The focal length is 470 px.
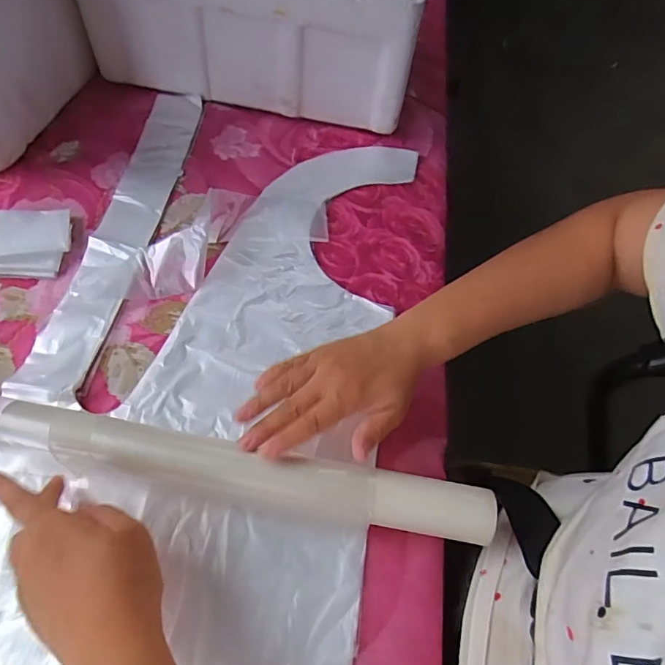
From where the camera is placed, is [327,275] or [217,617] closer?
[217,617]

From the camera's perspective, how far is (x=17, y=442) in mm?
329

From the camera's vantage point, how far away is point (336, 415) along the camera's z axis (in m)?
0.325

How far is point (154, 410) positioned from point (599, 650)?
328 mm

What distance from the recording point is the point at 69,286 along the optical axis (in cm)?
43.6

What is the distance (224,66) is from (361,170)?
200mm

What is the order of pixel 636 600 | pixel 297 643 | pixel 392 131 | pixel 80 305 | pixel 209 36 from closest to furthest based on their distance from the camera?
pixel 636 600, pixel 297 643, pixel 80 305, pixel 209 36, pixel 392 131

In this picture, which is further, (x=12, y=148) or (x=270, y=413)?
(x=12, y=148)

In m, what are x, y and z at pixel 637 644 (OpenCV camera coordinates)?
(0.129, 0.133, 0.196)

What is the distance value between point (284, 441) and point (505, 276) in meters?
0.210

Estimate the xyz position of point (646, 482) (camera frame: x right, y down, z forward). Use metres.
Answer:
(0.156, 0.075, 0.234)

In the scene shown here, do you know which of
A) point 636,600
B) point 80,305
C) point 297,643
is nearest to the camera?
point 636,600

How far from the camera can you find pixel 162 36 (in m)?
0.540

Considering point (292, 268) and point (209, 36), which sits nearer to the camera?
point (292, 268)

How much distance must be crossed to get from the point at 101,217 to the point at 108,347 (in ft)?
0.545

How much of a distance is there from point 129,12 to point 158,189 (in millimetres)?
198

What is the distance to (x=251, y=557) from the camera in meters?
0.325

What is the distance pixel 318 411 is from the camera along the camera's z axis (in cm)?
32.4

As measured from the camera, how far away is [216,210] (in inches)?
19.24

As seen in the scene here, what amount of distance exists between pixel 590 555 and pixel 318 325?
0.910ft

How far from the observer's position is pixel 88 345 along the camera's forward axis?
40.3cm

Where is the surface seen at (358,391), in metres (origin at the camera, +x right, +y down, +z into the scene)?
(0.018, 0.043, 0.334)

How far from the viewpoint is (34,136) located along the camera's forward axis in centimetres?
53.6
